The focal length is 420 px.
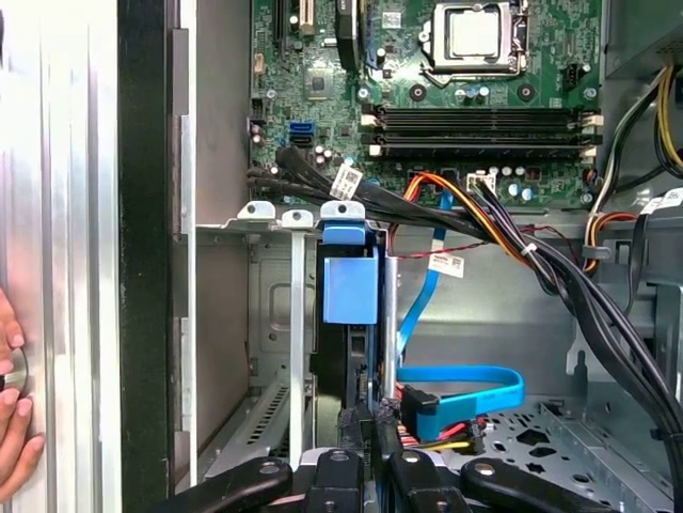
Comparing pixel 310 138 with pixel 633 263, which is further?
pixel 310 138

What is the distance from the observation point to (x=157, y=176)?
0.15 meters

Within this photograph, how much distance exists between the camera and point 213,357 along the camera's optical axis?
24.4 centimetres

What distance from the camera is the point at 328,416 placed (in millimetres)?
174

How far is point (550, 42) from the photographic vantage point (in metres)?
0.29

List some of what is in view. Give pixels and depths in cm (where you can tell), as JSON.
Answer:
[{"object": "disk", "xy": [351, 322], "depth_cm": 16.7}, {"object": "flat blue cable", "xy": [482, 403]}]

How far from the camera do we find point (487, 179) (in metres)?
0.27

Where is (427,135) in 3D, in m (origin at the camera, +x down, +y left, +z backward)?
(-0.088, -0.060, -0.292)

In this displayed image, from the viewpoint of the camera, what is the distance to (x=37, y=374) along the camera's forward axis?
0.35 m

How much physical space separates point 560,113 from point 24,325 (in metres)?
0.44

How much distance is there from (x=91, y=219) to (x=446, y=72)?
295 millimetres

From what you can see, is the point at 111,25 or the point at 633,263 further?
the point at 111,25

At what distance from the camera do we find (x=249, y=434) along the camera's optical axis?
0.23 meters

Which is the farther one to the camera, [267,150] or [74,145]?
[74,145]

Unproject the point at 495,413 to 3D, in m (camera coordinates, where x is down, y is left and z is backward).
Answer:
(0.110, -0.114, -0.308)

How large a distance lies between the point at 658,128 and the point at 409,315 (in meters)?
0.20

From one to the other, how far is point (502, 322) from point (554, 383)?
6.1 cm

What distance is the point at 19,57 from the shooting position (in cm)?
33.5
